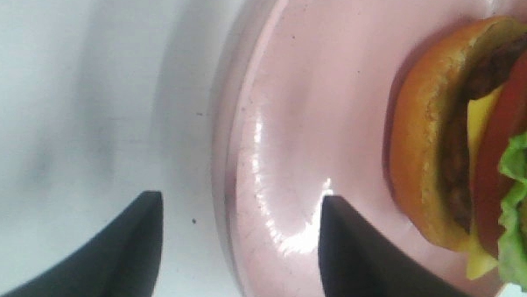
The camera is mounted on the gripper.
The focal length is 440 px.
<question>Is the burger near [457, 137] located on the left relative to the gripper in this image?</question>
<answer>no</answer>
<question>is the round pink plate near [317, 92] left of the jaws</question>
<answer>no</answer>
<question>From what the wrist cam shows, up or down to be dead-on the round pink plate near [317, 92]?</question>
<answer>up</answer>
